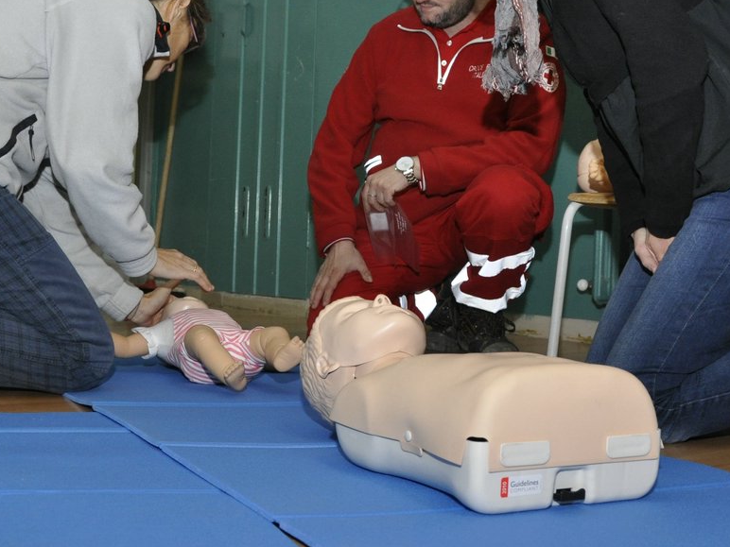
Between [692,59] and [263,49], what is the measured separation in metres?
3.61

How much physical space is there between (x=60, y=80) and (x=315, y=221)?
118 cm

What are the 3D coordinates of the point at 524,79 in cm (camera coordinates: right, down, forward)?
(32, -39, 212)

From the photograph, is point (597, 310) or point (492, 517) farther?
point (597, 310)

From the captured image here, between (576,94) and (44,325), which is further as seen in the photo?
(576,94)

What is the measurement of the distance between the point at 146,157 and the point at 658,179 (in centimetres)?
446

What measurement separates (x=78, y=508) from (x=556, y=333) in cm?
177

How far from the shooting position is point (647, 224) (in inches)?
70.4

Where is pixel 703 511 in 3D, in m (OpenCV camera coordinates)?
(0.43, 0.30, 1.40)

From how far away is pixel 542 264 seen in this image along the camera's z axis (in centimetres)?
372

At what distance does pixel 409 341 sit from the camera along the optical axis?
1743mm

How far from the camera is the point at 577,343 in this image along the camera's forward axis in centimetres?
356

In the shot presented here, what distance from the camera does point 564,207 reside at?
145 inches

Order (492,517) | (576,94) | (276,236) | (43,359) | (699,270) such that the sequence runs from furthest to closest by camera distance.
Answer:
(276,236), (576,94), (43,359), (699,270), (492,517)

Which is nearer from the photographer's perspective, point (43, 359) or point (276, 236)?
point (43, 359)

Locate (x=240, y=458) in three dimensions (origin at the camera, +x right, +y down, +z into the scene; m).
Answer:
(-0.18, 0.27, 1.62)

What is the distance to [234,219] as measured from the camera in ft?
16.9

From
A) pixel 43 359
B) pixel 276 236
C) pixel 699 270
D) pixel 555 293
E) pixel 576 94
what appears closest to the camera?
pixel 699 270

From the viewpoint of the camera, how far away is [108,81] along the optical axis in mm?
2121

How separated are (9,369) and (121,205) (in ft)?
1.31

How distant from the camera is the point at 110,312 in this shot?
2683mm

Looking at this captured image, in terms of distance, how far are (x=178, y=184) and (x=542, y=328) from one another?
2589 mm

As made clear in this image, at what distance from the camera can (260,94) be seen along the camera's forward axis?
16.5 ft
